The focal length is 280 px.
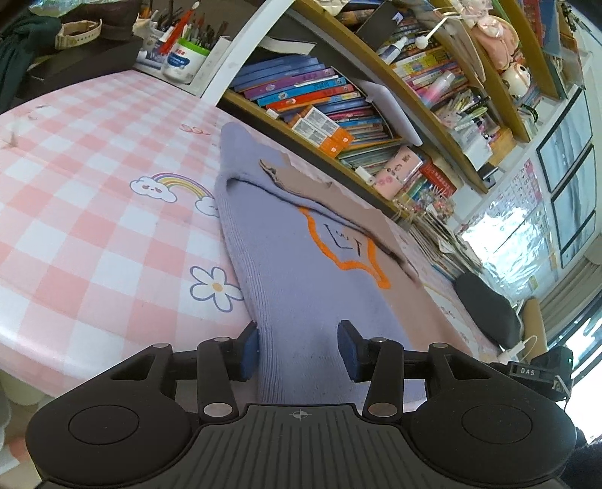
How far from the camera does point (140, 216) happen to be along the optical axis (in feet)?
0.57

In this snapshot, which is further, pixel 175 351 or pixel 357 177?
pixel 357 177

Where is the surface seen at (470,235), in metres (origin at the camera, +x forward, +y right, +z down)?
(1.491, 1.025, -0.152)

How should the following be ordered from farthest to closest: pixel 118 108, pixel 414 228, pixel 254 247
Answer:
1. pixel 414 228
2. pixel 118 108
3. pixel 254 247

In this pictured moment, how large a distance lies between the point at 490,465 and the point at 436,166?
1.00 m

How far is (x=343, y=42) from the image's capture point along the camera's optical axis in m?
0.55

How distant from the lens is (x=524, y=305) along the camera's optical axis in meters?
2.52

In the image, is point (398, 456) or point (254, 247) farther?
point (254, 247)

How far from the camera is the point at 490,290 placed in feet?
2.34

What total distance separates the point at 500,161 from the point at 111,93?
1.18m

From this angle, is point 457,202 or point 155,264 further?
point 457,202

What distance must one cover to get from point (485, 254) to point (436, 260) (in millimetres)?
1246

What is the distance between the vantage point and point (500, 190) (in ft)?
2.83

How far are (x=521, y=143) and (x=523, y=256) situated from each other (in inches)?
59.24

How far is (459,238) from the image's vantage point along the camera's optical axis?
860 mm

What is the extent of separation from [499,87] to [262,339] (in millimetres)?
989

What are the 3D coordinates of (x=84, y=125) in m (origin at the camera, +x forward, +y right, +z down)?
(0.194, -0.216, -0.134)

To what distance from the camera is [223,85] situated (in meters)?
0.51

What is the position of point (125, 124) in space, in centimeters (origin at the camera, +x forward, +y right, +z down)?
(24.6, -19.9, -15.3)

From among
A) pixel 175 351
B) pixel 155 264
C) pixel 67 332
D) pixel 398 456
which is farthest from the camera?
pixel 155 264

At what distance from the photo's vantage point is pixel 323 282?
23.8 cm

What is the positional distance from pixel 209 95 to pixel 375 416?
2.102ft

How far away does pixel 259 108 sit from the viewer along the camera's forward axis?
0.61 metres
